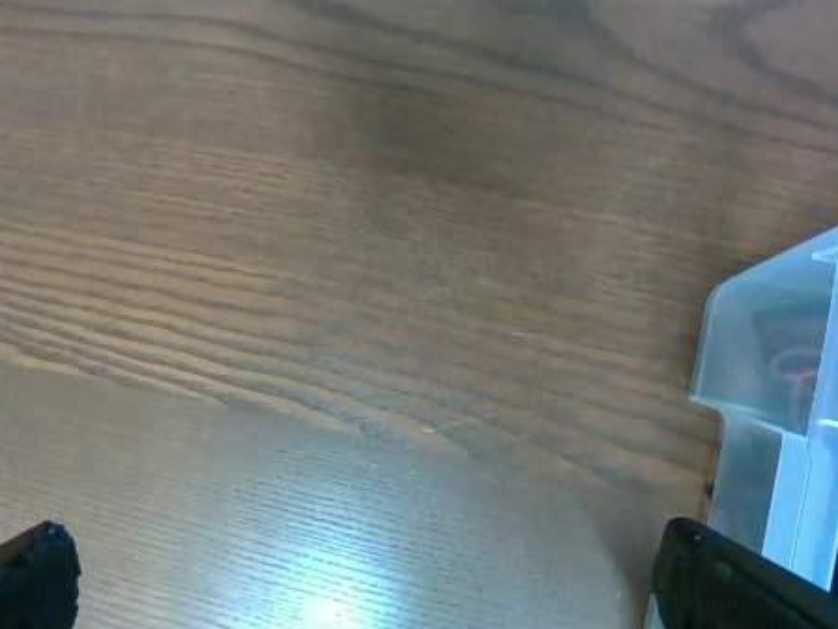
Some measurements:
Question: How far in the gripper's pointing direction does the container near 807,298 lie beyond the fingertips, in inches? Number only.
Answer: 5.1

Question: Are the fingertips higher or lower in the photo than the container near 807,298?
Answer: lower

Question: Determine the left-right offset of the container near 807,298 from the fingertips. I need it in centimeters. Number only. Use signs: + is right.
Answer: 16.4

